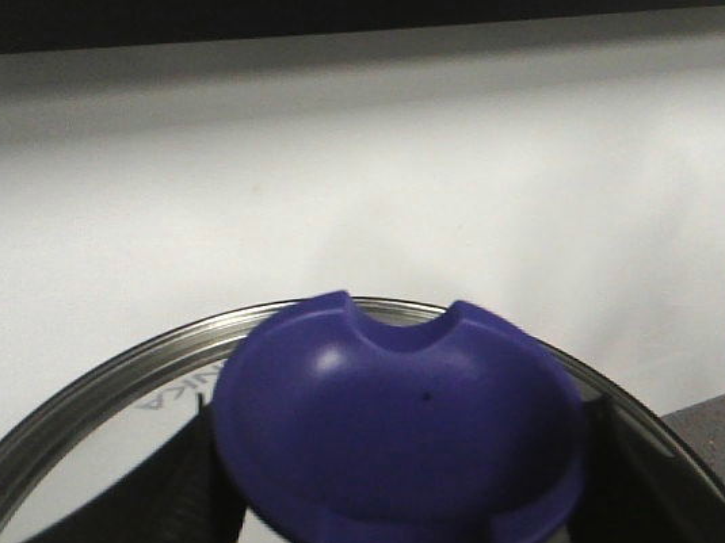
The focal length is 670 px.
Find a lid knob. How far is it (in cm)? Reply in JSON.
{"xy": [400, 450], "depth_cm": 11.2}
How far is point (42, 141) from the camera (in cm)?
24.7
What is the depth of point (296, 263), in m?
0.313
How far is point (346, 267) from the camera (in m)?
0.326
